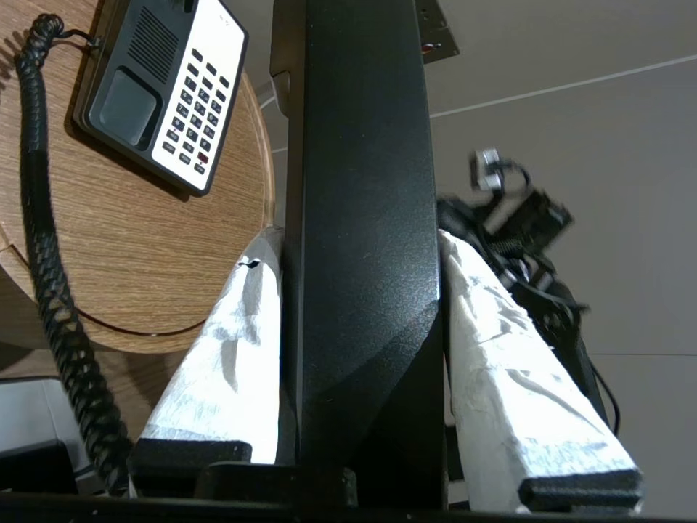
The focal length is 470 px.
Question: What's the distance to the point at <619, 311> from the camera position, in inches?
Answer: About 30.5 in from the camera.

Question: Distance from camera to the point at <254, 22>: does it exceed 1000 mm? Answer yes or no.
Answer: no

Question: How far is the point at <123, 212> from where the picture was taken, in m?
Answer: Maybe 0.454 m.

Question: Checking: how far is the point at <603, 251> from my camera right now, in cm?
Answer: The depth is 80.6 cm.

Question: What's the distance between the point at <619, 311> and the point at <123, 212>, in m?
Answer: Somewhere around 0.739 m.

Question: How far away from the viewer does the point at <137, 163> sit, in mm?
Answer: About 458 mm.

